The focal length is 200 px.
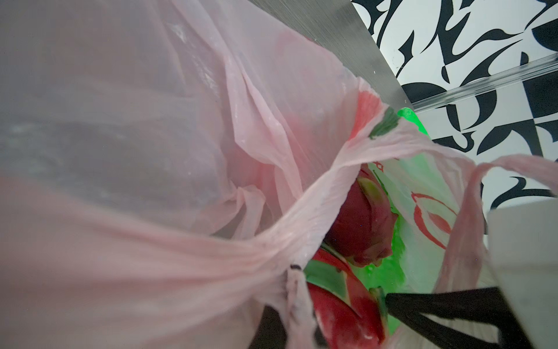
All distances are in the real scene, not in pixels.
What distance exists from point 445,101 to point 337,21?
0.64 m

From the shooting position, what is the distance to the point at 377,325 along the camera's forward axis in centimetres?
12.9

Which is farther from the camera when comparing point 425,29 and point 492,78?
point 492,78

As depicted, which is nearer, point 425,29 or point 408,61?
point 425,29

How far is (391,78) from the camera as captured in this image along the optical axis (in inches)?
25.15

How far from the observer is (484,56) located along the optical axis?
2.023 feet

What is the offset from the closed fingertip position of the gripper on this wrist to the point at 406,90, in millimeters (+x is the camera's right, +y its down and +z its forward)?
(487, -339, 673)

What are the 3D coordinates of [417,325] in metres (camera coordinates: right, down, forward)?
(0.089, 0.098, 0.129)

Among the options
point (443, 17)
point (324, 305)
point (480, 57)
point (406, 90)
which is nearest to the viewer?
point (324, 305)

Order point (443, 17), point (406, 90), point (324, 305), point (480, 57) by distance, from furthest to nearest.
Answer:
point (406, 90)
point (480, 57)
point (443, 17)
point (324, 305)

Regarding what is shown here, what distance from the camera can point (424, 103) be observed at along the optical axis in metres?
0.80

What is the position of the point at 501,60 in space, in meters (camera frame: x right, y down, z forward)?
(0.703, -0.327, 0.624)

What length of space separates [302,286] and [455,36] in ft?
2.63

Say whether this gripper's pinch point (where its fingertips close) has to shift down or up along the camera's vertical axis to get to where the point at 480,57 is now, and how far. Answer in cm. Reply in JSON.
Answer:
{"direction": "up", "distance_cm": 38.5}

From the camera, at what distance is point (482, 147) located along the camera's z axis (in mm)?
666

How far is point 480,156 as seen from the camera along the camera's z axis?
2.180 feet

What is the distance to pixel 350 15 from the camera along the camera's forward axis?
0.45 metres

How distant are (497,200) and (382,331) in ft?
2.56

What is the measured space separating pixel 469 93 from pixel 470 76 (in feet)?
0.20

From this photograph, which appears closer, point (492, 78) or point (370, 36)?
point (370, 36)

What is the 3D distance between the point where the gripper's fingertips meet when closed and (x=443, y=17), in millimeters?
743

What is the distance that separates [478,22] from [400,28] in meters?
0.20

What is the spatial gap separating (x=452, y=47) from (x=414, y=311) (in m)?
0.77

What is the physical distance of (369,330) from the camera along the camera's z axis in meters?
0.12

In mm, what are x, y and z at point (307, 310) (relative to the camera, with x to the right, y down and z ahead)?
(9, 48, 70)

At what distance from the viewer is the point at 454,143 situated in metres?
0.72
